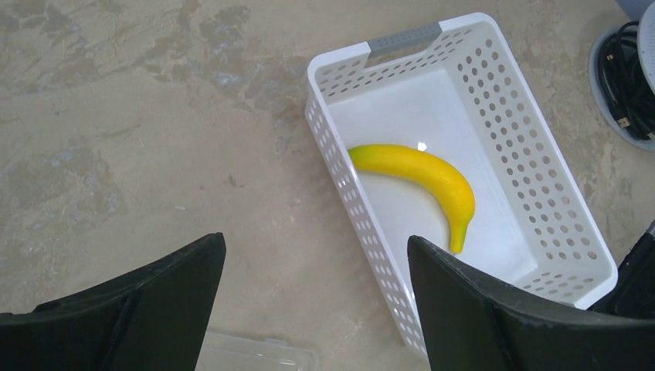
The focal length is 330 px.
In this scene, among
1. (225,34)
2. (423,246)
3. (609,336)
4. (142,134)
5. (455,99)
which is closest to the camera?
(609,336)

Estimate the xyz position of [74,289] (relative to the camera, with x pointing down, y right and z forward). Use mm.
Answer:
(85, -218, 277)

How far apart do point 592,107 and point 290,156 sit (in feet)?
1.415

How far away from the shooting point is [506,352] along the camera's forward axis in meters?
0.067

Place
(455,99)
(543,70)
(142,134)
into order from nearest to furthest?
(142,134), (455,99), (543,70)

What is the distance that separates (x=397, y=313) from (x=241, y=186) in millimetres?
192

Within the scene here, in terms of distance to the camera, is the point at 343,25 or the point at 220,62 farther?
the point at 343,25

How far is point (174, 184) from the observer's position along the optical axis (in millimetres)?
311

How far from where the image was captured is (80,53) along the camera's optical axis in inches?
12.30

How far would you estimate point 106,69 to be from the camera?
1.034 ft

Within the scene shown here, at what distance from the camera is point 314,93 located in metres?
0.279

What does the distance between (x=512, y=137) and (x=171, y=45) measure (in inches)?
14.64

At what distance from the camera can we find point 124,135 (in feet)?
1.012

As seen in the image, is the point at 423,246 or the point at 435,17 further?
the point at 435,17

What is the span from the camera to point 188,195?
312 mm

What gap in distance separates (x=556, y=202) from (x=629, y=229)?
193 millimetres

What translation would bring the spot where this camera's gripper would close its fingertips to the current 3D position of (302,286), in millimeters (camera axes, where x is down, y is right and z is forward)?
(71, -22, 174)

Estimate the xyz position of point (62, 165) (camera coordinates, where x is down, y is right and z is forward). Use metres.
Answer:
(-0.021, -0.240, 0.292)

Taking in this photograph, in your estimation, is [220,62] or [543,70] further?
[543,70]

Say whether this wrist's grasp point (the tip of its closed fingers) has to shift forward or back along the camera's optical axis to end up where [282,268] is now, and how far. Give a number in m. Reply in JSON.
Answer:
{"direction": "forward", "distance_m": 0.173}

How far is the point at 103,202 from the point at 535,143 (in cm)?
42.0

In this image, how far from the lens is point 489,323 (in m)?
0.074

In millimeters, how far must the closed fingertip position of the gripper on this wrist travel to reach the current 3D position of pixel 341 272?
196

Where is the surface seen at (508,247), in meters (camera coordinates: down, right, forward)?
(0.069, 0.204, 0.383)

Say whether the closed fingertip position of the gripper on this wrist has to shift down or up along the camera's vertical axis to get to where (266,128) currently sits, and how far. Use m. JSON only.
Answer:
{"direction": "up", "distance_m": 0.086}

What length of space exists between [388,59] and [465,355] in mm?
352

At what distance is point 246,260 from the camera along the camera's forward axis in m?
0.315
